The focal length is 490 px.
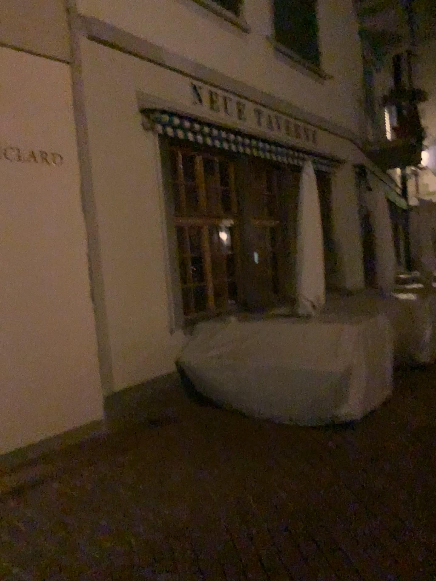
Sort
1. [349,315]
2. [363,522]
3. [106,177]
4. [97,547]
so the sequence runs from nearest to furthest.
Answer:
[97,547], [363,522], [106,177], [349,315]

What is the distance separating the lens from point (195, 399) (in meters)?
4.98

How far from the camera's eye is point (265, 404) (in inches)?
174

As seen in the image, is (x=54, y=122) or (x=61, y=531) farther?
(x=54, y=122)

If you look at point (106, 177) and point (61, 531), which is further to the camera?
point (106, 177)

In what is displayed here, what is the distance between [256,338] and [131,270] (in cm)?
137

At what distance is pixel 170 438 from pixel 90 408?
749mm

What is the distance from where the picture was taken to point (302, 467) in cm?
354

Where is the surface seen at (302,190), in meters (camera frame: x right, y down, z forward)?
(0.82, -0.91, 4.72)

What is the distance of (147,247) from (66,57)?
1.82m

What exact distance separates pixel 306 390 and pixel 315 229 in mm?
1552

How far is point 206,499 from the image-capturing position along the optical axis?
3107 mm

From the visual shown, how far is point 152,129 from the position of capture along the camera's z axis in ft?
16.3

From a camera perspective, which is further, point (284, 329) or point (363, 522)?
point (284, 329)

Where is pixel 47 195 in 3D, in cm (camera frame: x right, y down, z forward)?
(-139, -73, 401)

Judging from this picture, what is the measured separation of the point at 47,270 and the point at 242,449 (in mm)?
2153

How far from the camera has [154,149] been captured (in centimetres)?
500

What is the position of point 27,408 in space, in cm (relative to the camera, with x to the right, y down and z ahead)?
(-148, 97, 381)

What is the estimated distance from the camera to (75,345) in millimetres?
4172

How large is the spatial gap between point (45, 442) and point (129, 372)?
99 cm

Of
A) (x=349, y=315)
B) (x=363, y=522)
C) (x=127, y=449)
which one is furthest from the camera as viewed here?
(x=349, y=315)

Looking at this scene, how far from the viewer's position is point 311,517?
9.39ft

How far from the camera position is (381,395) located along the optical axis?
15.7ft
